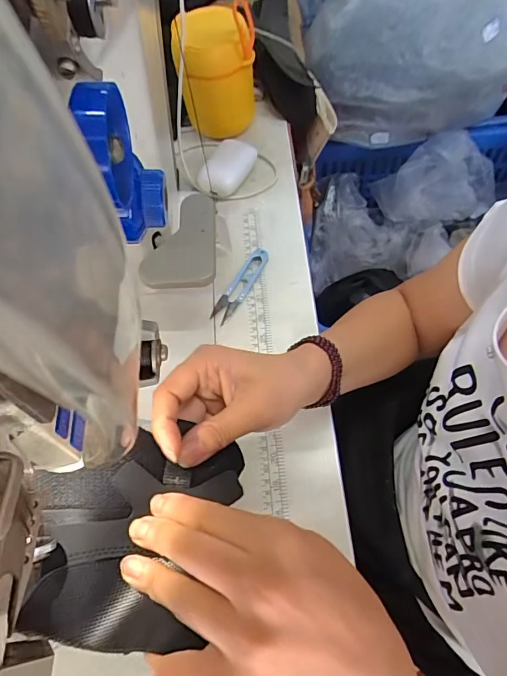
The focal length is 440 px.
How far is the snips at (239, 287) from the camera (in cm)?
49.4
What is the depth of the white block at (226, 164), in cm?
56.3
